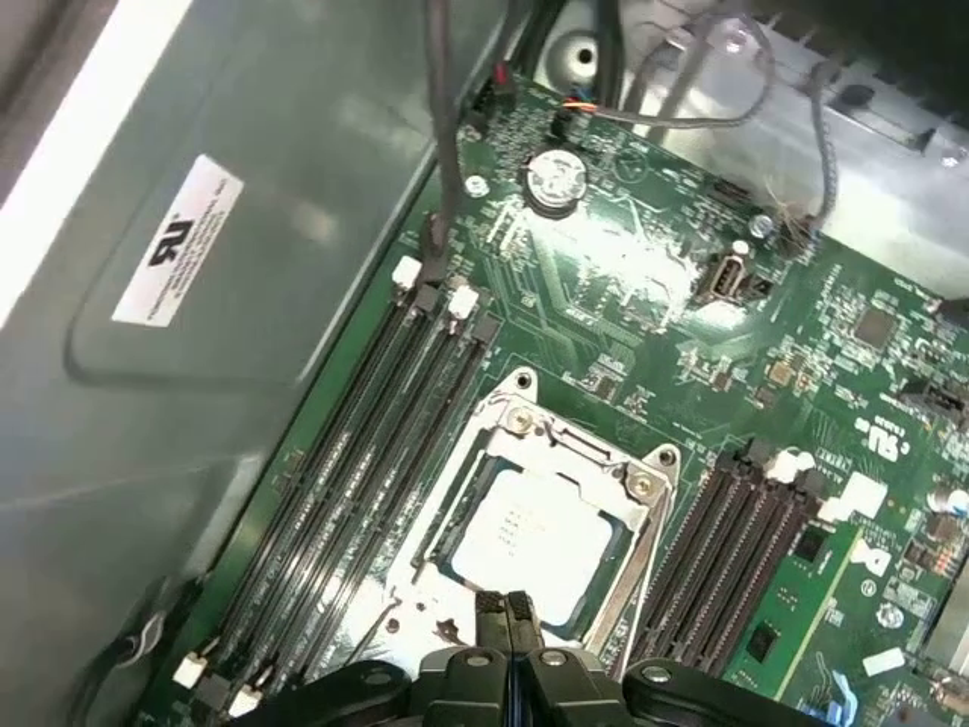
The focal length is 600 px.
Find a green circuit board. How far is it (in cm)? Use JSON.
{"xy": [803, 370], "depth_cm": 20.6}
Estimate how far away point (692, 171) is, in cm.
21.0
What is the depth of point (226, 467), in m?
0.182
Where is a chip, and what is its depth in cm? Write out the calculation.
Position in the image: (875, 324)
Edges: (867, 343), (884, 310)
Span in the image = sqrt((884 - 867)**2 + (343 - 310)**2) = 37 px
Real span ~ 1.3 cm
Distance = focal length * real span / span in the image = 600 * 1.3 / 37 = 21.1 cm
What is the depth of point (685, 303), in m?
0.208
